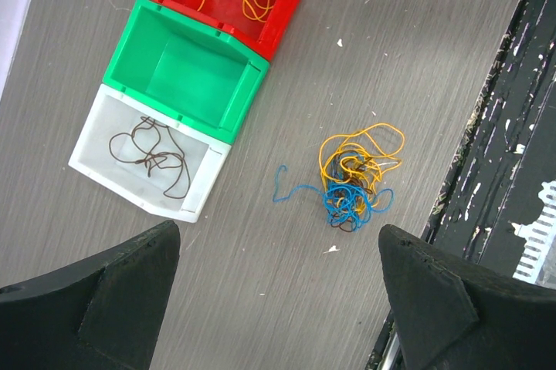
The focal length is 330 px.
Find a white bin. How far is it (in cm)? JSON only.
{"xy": [116, 111], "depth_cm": 46.0}
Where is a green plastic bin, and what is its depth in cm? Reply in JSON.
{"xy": [181, 67], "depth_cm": 49.0}
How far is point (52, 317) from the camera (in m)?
0.067
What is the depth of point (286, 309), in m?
0.472
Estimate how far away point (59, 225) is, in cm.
54.3
